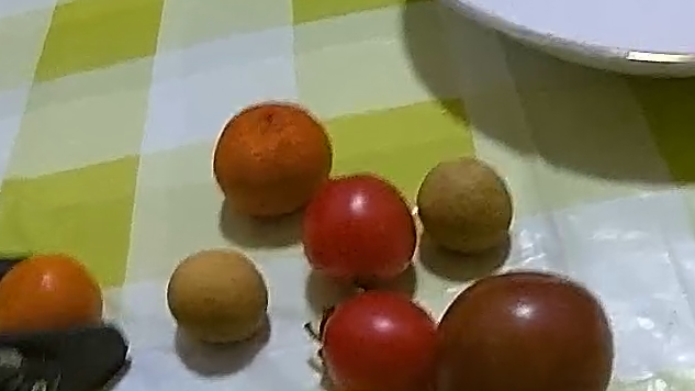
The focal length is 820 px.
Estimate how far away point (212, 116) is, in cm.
28.0
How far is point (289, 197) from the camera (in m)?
0.234
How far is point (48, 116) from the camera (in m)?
0.298
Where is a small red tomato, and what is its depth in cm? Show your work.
Position in the image: (356, 219)
Opposite edges: (303, 228), (415, 228)
Apparent size = 415 - 303 = 112 px
Physical size ≈ 3.0 cm
Distance = focal length · physical size / apparent size = 820 · 3.0 / 112 = 22.0 cm
